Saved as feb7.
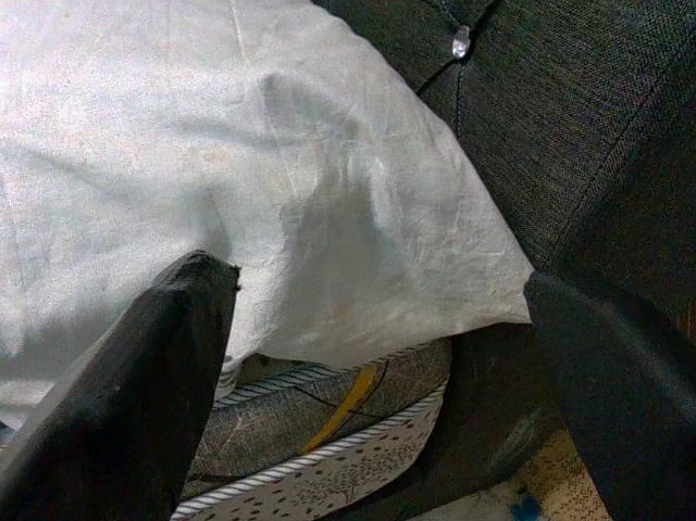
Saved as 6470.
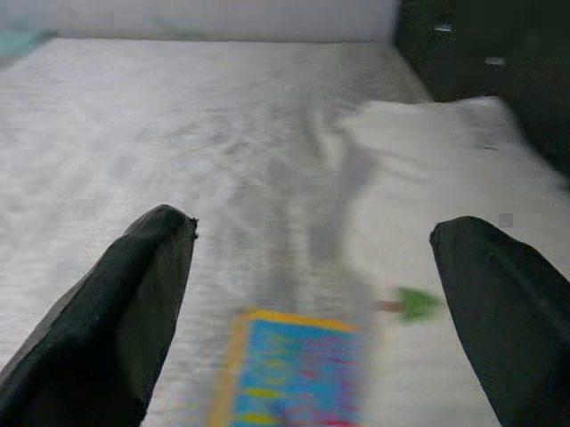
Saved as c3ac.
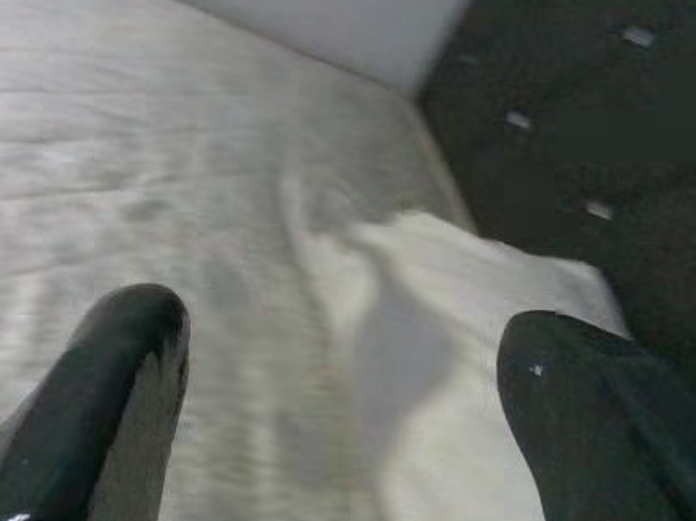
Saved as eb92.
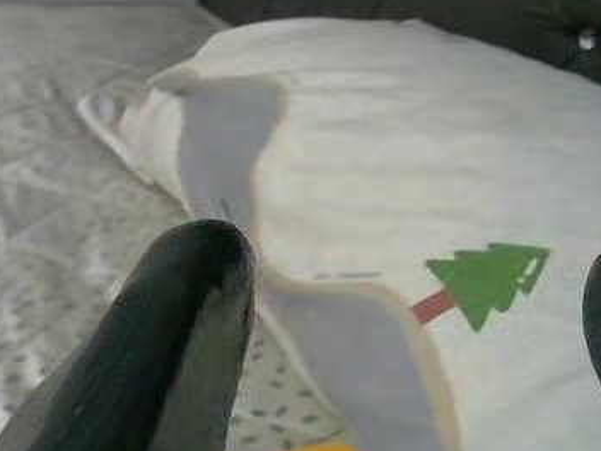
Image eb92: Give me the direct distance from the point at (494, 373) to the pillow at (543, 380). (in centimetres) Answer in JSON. {"answer_cm": 1.8}
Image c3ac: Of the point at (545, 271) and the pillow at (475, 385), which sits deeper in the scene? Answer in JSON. {"answer": "point at (545, 271)"}
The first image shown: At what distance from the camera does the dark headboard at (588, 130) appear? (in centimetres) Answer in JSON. {"answer_cm": 20.6}
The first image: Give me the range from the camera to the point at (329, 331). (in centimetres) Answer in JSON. {"answer_cm": 22.5}
